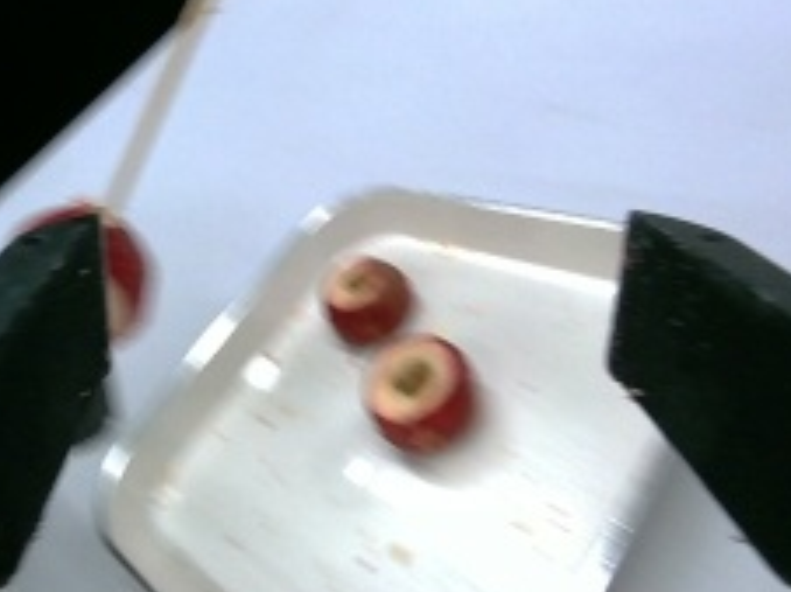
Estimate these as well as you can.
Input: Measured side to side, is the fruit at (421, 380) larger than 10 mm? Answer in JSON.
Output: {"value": true}
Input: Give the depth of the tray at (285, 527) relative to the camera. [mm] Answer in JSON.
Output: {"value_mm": 215}
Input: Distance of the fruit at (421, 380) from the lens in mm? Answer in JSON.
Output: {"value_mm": 206}
